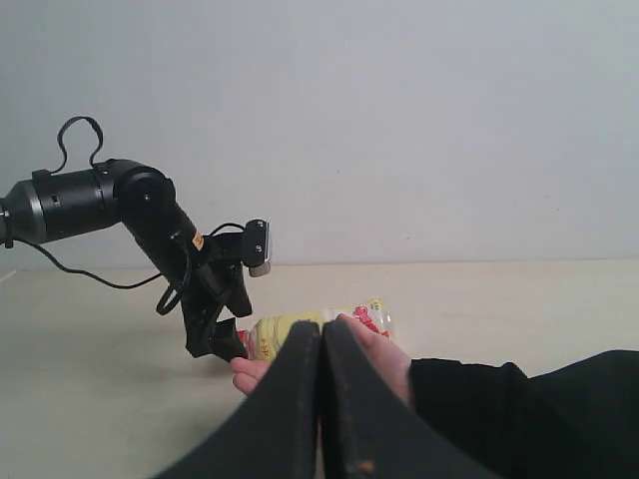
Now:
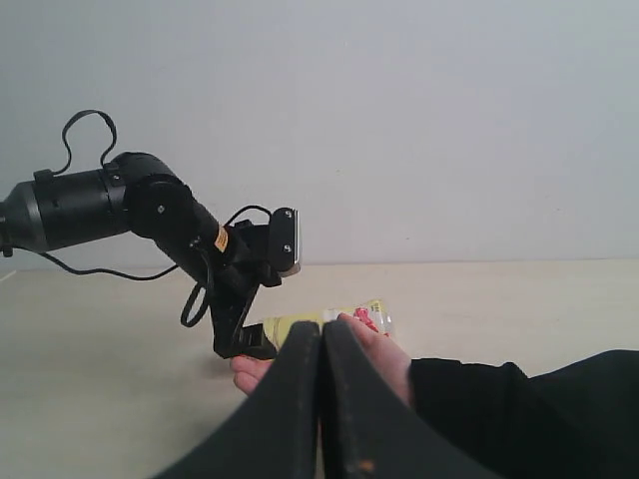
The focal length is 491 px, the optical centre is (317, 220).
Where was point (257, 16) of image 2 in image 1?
[254, 14]
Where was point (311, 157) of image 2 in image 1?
[309, 156]
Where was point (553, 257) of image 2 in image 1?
[553, 257]
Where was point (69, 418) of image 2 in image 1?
[64, 419]
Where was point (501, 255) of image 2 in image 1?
[501, 255]
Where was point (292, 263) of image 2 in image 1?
moved
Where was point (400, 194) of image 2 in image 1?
[399, 193]
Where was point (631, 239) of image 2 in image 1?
[632, 237]
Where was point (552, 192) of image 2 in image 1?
[552, 190]
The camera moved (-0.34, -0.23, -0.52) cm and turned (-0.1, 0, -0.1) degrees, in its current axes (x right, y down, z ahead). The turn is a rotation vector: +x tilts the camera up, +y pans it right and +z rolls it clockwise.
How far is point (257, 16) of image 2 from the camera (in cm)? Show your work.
In image 1: (254, 14)
Lens distortion: small
With the camera's turn undone = (254, 14) rotated by (0.1, 0, 0.1) degrees = (254, 13)
Disparity in x = 254 − 257 = -3 px, too small to triangulate
Estimated depth ≈ 67.2 cm
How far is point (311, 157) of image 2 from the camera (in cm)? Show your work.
In image 1: (309, 156)
Lens distortion: small
With the camera's turn undone = (309, 156) rotated by (0.1, 0, 0.1) degrees = (309, 155)
Disparity in x = 309 − 311 = -2 px, too small to triangulate
Estimated depth ≈ 75.5 cm
